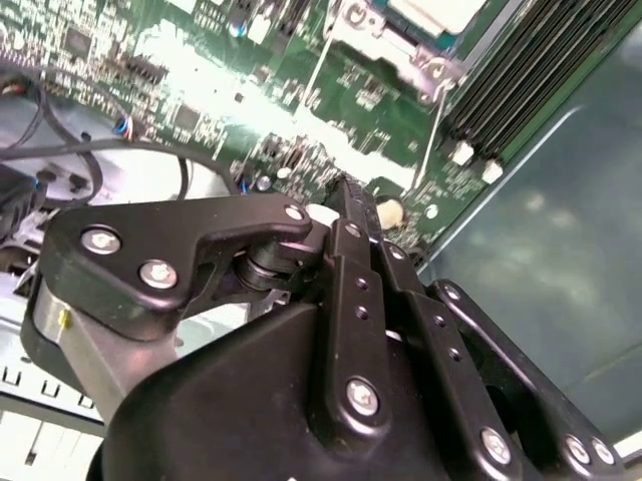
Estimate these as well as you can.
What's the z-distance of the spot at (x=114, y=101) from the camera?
19.2 centimetres
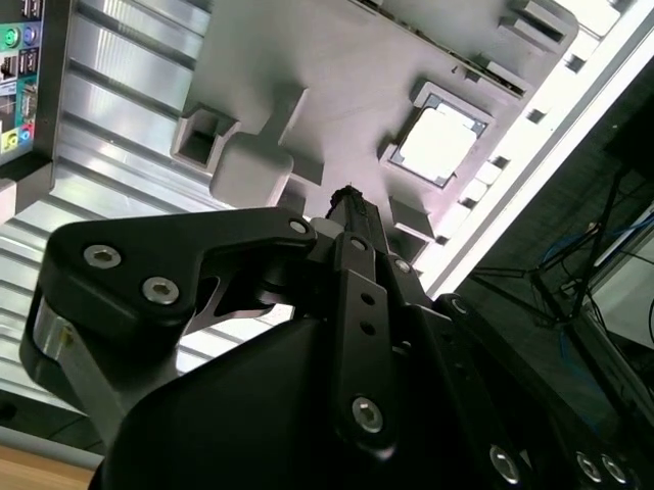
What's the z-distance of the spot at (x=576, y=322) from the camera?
101.4 centimetres
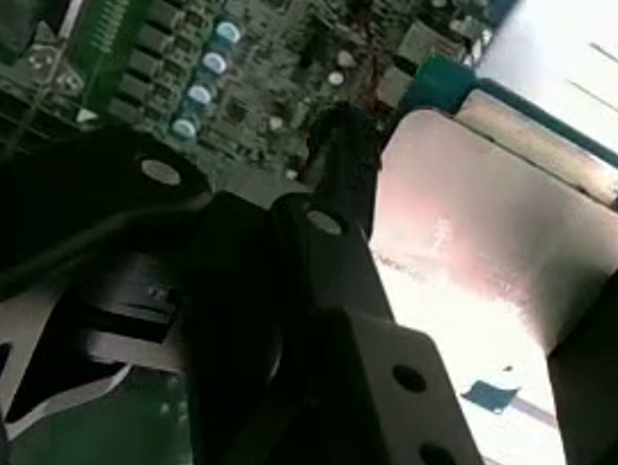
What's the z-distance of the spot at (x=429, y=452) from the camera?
8.0 centimetres
